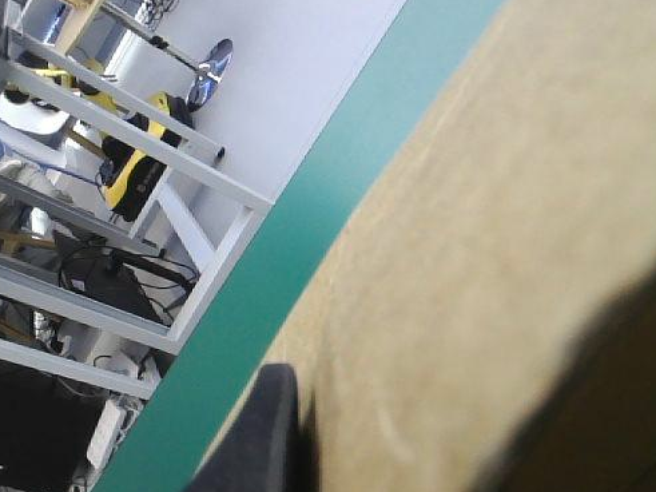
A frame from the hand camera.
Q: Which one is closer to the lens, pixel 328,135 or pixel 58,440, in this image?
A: Pixel 328,135
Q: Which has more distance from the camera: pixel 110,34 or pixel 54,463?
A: Pixel 110,34
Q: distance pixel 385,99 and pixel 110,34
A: 5.03 m
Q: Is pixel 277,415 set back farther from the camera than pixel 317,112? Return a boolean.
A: False
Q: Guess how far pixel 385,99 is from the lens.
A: 0.56 m
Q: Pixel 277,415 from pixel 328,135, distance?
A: 0.53 m
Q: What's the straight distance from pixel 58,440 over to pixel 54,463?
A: 0.09 m
